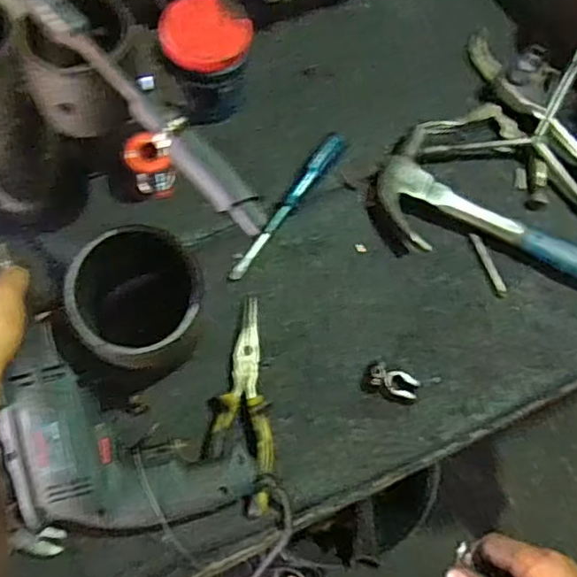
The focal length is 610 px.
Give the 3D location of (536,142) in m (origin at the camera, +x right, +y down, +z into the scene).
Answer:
(0.262, -0.157, 0.672)

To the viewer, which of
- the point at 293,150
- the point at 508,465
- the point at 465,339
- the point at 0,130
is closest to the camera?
the point at 0,130

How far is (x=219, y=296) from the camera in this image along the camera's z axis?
622mm

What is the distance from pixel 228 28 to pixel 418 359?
376mm

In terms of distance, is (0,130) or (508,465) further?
(508,465)

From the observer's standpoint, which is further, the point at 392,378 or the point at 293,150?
the point at 293,150

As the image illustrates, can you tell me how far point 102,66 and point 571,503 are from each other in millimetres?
1293

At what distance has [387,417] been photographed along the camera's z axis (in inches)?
23.45

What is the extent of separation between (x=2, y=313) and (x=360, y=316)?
1.132 ft

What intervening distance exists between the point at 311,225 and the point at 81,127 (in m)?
0.265

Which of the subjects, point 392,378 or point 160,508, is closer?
point 160,508

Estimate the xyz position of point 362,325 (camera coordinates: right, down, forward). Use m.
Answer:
(0.073, 0.036, 0.627)

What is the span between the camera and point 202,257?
0.629 metres

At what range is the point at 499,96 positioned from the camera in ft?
2.269

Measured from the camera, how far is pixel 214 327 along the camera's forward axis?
0.612 m

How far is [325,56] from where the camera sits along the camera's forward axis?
2.360 feet

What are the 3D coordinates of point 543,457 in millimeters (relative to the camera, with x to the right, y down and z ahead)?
(545, 363, 1397)

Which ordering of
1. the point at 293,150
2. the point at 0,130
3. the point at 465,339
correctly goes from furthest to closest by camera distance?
1. the point at 293,150
2. the point at 465,339
3. the point at 0,130

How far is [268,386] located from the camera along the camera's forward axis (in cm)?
60.3

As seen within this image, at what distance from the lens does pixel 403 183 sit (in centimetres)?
63.8

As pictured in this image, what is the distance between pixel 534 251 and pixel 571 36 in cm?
27.0

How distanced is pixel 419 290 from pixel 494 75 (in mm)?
267

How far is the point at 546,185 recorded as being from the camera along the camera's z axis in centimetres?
67.2
